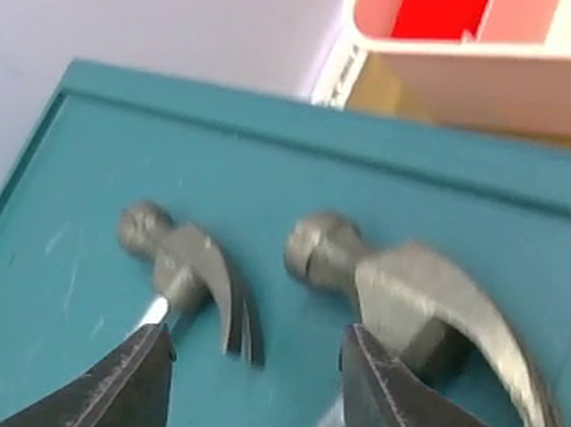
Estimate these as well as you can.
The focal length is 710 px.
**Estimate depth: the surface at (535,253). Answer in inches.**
About 6.2 inches

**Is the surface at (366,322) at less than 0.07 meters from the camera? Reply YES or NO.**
NO

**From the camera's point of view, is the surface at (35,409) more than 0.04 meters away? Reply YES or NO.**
YES

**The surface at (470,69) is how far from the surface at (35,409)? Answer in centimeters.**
About 25.3 centimeters

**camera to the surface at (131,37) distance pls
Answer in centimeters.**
About 34.3 centimeters

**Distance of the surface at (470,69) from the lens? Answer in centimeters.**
About 30.6 centimeters

